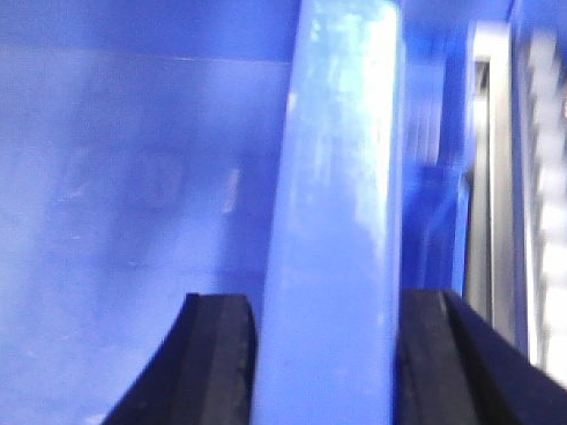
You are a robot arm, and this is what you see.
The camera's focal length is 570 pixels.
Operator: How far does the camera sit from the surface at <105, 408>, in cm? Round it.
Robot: Roughly 25cm from the viewpoint.
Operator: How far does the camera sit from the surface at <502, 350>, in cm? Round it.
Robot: Roughly 9cm from the viewpoint.
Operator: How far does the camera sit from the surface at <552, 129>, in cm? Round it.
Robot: Roughly 49cm from the viewpoint.
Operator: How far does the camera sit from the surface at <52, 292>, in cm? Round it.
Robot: Roughly 27cm from the viewpoint.
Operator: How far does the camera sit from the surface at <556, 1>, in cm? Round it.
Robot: Roughly 43cm from the viewpoint.
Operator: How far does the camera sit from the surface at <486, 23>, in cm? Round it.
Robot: Roughly 44cm from the viewpoint.
